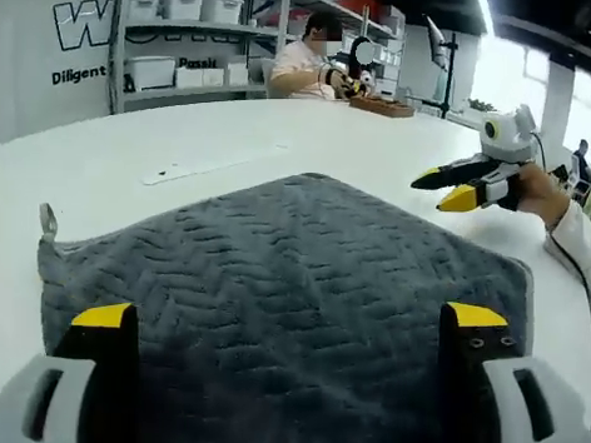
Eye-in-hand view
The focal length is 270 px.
Point (488, 50) vs point (458, 133): how much deeper into the scene is the first? No need to be exact.
approx. 2.36 metres
How much distance separates the camera from point (257, 1)? No need to be exact.
approx. 2.23 metres
Report the depth value at point (347, 167). No need to be exact.
approx. 0.44 metres
I need the depth offset of point (377, 207) relative to point (163, 305), please. No need to be exact.
approx. 0.16 metres
How far back from the lens is point (462, 249)? No need to be exact.
approx. 0.24 metres
Next, the distance between point (458, 133) and point (462, 249). No need to be exact.
approx. 1.17 metres
Tell me the distance between point (163, 305) and point (257, 1). No need to be exact.
approx. 3.31 metres
